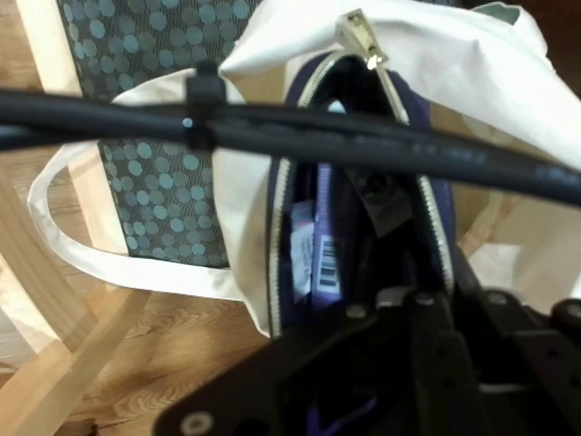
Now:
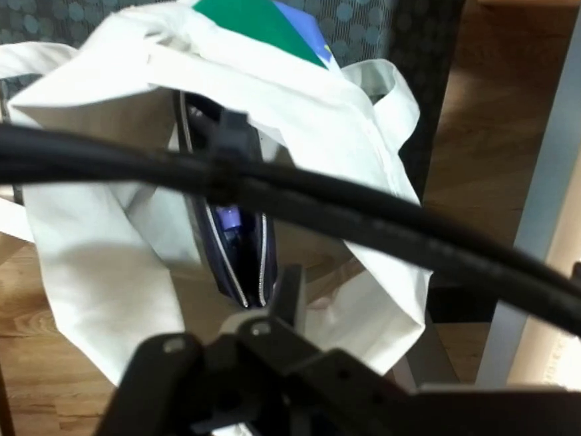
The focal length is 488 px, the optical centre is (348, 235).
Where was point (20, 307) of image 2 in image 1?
[117, 392]
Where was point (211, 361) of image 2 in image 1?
on the gripper
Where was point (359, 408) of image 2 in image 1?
on the gripper
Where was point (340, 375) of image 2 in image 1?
on the gripper
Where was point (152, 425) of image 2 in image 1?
on the gripper
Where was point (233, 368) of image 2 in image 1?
on the gripper
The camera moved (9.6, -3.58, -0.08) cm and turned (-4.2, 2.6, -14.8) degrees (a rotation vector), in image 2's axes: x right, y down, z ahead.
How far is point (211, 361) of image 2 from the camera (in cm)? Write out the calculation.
In image 1: it moves with the camera, so can't triangulate
Depth by eye ≈ 11.2 cm
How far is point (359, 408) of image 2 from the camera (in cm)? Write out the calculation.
In image 1: it moves with the camera, so can't triangulate
Depth by eye ≈ 8.3 cm
